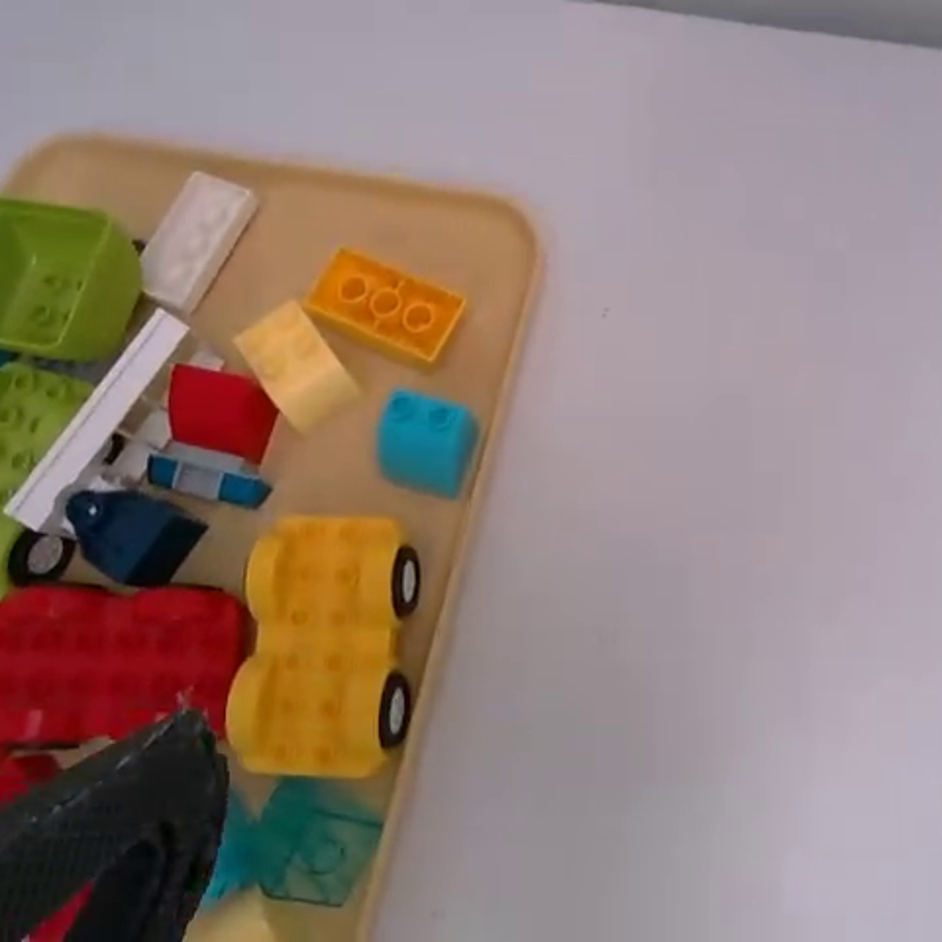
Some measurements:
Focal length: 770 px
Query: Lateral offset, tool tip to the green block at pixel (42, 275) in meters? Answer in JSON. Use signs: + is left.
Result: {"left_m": 0.238}
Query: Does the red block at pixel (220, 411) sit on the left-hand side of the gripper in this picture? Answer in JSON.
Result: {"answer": true}
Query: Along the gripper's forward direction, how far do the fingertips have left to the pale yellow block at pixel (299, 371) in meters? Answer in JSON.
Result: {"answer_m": 0.234}
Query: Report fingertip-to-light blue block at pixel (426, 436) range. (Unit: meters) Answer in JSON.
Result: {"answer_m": 0.217}
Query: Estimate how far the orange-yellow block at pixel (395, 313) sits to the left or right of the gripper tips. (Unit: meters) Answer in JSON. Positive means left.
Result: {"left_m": 0.078}
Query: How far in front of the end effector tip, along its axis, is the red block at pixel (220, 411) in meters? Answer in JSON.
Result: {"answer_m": 0.219}
